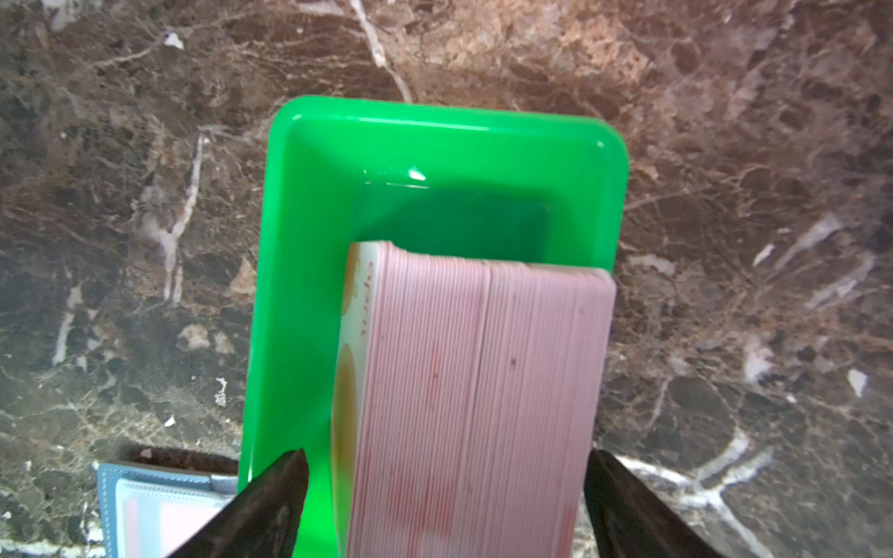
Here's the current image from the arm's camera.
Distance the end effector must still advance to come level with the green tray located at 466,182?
Estimated 5.5 cm.
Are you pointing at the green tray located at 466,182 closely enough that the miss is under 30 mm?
no
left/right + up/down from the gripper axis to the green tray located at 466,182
Shift 0.8 cm to the right and 6.9 cm up.
